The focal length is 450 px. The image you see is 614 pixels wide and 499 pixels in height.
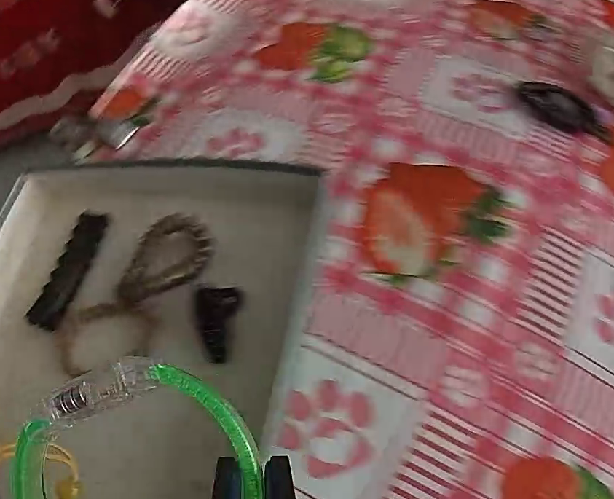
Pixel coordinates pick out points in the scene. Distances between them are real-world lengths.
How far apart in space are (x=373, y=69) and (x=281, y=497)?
29.1cm

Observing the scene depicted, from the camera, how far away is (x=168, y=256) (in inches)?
9.37

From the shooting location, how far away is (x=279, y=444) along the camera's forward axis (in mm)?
190

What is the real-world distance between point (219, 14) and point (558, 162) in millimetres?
305

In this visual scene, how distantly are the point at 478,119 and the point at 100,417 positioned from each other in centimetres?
28.6

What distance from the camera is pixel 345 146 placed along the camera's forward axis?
0.887 feet

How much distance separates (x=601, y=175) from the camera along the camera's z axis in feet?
0.804

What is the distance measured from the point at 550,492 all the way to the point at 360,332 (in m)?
0.122

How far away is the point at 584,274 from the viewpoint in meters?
0.214

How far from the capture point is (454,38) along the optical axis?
0.320 metres

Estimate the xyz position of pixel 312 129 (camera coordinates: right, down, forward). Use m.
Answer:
(0.005, -0.077, 0.281)

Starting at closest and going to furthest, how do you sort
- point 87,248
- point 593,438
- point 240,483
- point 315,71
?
point 240,483
point 593,438
point 87,248
point 315,71

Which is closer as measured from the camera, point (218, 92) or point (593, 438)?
point (593, 438)

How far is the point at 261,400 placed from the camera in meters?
0.196

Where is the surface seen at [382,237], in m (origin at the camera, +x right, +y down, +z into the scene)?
(0.040, -0.007, 0.236)

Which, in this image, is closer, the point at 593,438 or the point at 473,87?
the point at 593,438

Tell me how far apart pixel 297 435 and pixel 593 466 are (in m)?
0.150

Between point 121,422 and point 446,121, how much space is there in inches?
10.24

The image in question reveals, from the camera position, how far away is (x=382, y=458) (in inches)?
7.16

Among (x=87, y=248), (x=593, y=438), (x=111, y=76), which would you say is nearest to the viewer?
(x=593, y=438)

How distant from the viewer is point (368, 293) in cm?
22.2

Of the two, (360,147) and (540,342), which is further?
(360,147)

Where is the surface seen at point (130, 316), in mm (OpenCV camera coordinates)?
(-95, 34, 226)
